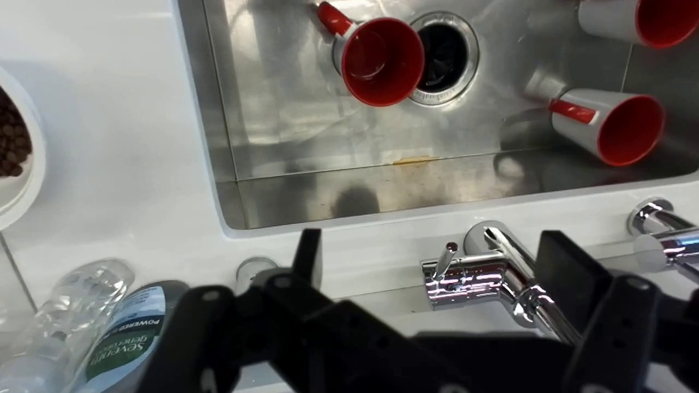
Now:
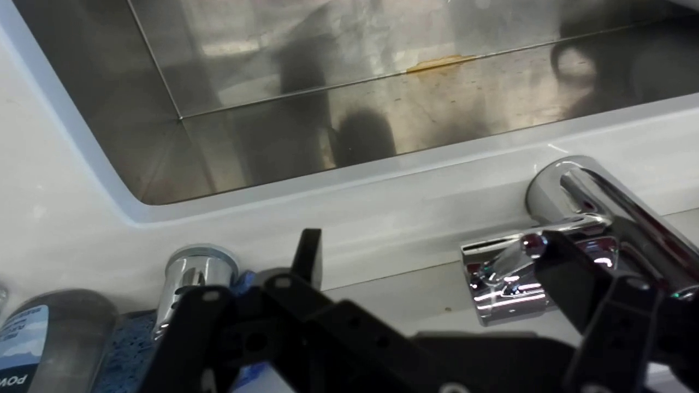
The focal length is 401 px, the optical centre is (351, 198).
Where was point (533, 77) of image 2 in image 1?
[477, 174]
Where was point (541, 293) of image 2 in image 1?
[471, 290]
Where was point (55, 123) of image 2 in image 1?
[205, 173]
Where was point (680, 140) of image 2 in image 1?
[555, 216]
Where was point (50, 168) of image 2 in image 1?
[192, 199]
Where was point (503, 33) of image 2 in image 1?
[458, 144]
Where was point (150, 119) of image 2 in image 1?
[224, 179]
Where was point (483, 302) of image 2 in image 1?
[433, 294]
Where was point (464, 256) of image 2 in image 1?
[423, 268]
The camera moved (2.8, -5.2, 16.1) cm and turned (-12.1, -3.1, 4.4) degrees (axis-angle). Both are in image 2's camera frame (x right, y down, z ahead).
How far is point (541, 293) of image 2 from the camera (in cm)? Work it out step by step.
In image 1: (471, 290)
Lens distortion: small
With the camera's turn undone = (471, 290) rotated by (12.1, 3.1, -4.4) degrees = (495, 194)
Shift in y = 194 - 293 = -99 px
Pixels from centre = 194 - 198 = -4 px
Depth = (focal length * move down - pixels from centre * move ahead) / shift = (401 * (-5.2) - (-4) * 16.1) / (-99) = (-2085.2 - (-64.4)) / (-99) = -2020.8 / (-99) = 20.4 cm
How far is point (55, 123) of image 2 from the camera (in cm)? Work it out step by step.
In image 1: (205, 173)
Lens distortion: small
With the camera's turn undone = (205, 173) rotated by (12.1, 3.1, -4.4) degrees = (220, 98)
Shift in x = 220 - 55 = 165 px
Pixels from centre = 220 - 351 = -131 px
Depth = (focal length * move right - pixels from centre * move ahead) / shift = (401 * 2.8 - (-131) * 16.1) / 165 = (1122.8 - (-2109.1)) / 165 = 3231.9 / 165 = 19.6 cm
